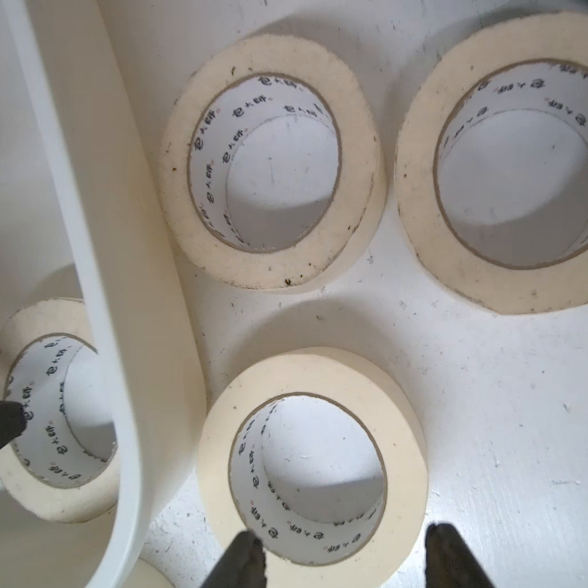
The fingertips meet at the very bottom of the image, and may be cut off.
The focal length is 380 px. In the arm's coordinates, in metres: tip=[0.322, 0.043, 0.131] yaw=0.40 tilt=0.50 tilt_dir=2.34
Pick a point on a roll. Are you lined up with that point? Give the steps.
Roll: pixel (567, 65)
Spot straight below the gripper: (374, 452)
Gap right in the picture ≈ 0.080 m
Gap up in the picture ≈ 0.156 m
Picture right, in the arm's axes = (cos(yaw), sin(yaw)) = (cos(0.40), sin(0.40)) = (0.921, 0.389)
Picture up, in the arm's axes = (-sin(yaw), cos(yaw)) = (-0.389, 0.921)
Move = gap right × picture right + gap up × picture up = 0.080 × (0.921, 0.389) + 0.156 × (-0.389, 0.921) = (0.013, 0.175) m
Target = tip + move = (0.322, 0.043) + (0.013, 0.175) = (0.335, 0.218) m
Distance to move = √(0.013² + 0.175²) = 0.175 m
Lined up (within 0.02 m)? 0.175 ≥ 0.02, so no
